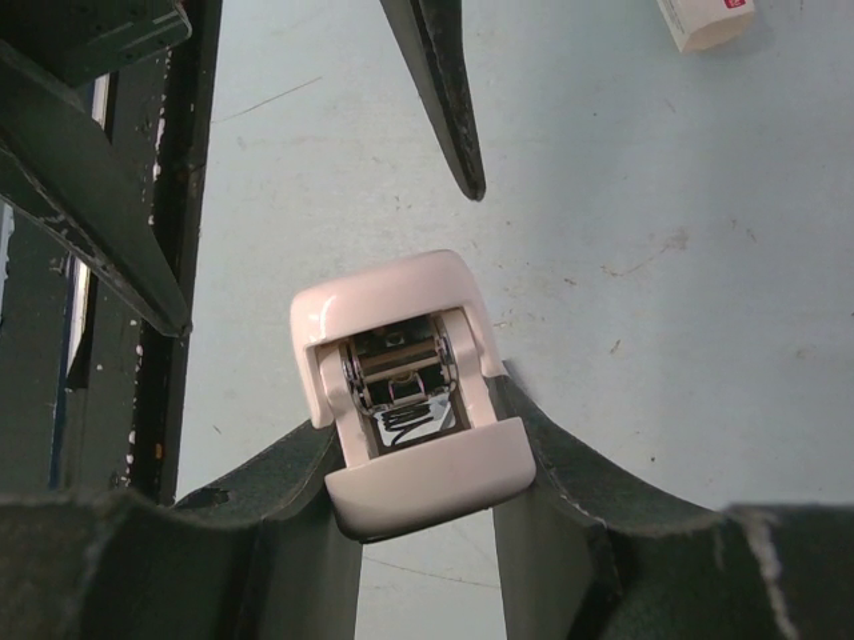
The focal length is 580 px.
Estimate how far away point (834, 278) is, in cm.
24.3
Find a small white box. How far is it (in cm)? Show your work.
Location: (709, 27)
Opposite edges: (669, 26), (747, 26)
Apparent span = 747 − 669 = 78 px
True span ≈ 3.3 cm
Distance = focal length × true span ÷ apparent span = 580 × 3.3 ÷ 78 = 24.5 cm
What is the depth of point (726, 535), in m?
0.04
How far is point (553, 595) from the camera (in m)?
0.07
